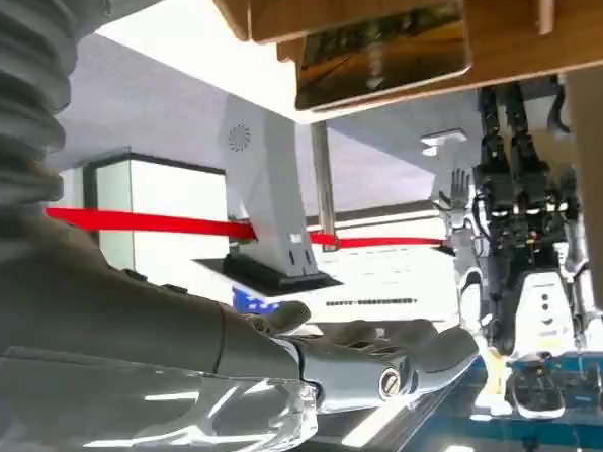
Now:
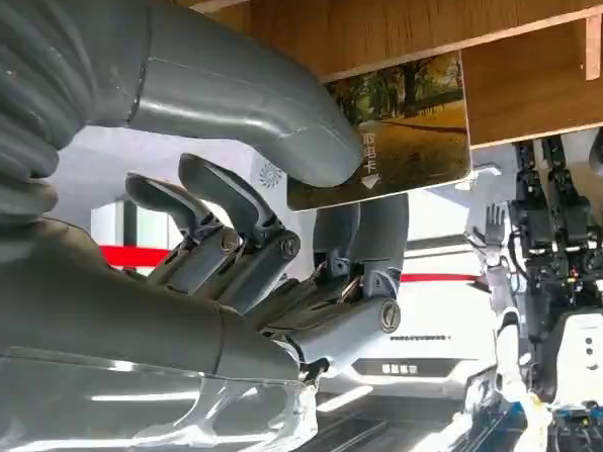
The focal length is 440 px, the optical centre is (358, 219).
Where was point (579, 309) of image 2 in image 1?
[537, 269]
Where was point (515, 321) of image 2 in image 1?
[478, 281]
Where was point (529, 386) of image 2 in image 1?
[490, 341]
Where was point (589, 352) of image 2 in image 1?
[545, 307]
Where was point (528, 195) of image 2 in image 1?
[492, 160]
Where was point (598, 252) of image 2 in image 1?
[556, 215]
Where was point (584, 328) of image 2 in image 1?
[541, 285]
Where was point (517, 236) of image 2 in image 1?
[481, 199]
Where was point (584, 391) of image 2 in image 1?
[539, 344]
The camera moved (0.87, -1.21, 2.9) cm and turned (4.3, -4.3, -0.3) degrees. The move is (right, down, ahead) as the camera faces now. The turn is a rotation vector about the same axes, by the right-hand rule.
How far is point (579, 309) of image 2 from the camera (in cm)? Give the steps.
Same point in image 1: (537, 269)
Lens distortion: small
Without the rotation = (537, 269) rotated by (-4.3, 4.3, 0.3) degrees = (579, 306)
Shift in y = 306 - 309 = -3 px, too small to triangulate
Depth ≈ 184.1 cm
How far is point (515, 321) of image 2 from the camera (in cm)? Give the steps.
Same point in image 1: (478, 281)
Lens distortion: small
Without the rotation = (478, 281) rotated by (-4.3, 4.3, 0.3) degrees = (516, 318)
Shift in y = 318 - 321 = -3 px, too small to triangulate
Depth ≈ 185.8 cm
